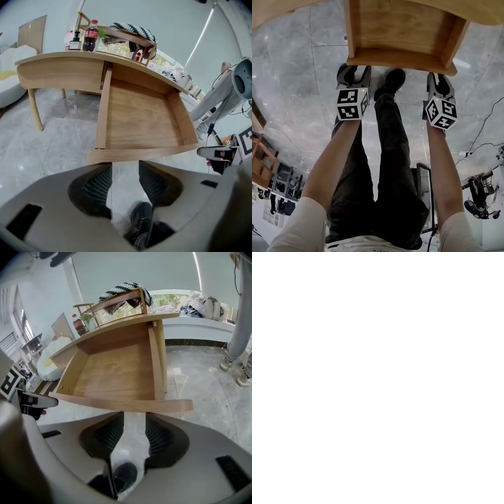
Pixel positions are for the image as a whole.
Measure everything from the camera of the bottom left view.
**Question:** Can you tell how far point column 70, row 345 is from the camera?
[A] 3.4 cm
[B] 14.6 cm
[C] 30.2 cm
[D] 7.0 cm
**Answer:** C

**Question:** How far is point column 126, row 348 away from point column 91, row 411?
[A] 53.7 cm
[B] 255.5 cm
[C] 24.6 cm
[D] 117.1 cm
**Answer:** A

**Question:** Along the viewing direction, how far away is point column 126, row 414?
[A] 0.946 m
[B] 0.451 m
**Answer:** B

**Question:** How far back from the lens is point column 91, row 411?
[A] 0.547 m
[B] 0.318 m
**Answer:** A

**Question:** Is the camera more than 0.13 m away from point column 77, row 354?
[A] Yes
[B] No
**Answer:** A

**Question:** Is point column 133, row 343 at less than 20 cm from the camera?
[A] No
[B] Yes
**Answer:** A

